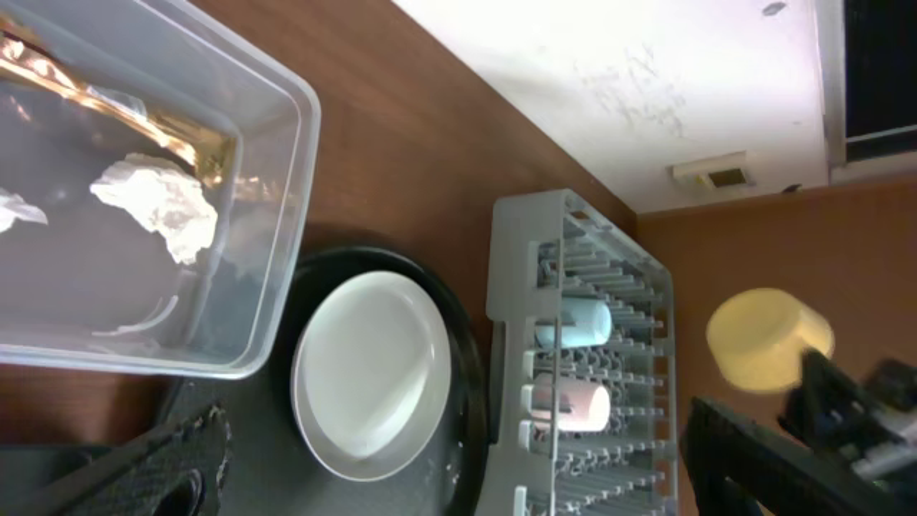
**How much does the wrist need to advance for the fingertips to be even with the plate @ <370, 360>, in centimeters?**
28.6 centimeters

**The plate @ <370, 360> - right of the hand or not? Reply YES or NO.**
NO

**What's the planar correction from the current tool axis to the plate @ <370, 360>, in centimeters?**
left by 8.5 centimeters, down by 21.1 centimeters

